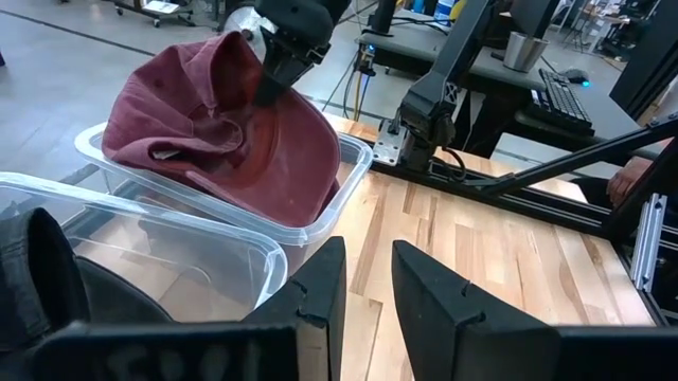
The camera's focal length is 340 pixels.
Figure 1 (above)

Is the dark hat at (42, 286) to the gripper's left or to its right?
Looks like left.
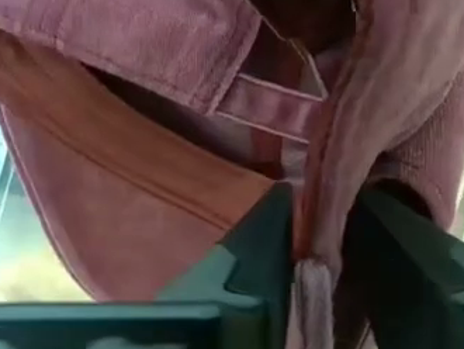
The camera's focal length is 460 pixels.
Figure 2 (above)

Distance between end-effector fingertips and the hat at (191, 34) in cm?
It measures 6.3 centimeters.
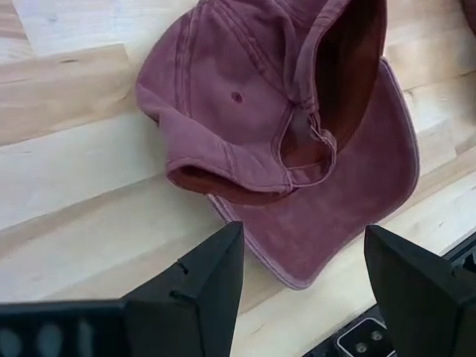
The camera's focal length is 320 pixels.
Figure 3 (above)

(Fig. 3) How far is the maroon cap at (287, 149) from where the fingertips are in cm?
I estimate 15.9 centimeters.
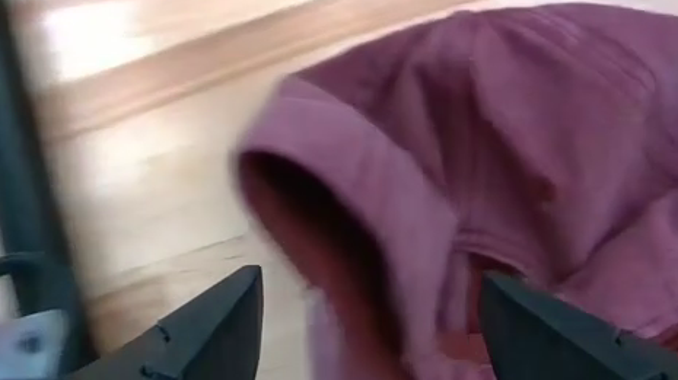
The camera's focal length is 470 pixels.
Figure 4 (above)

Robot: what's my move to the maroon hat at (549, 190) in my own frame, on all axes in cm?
I'd say 6.2 centimeters to the right, 0.7 centimeters up and 5.4 centimeters forward.
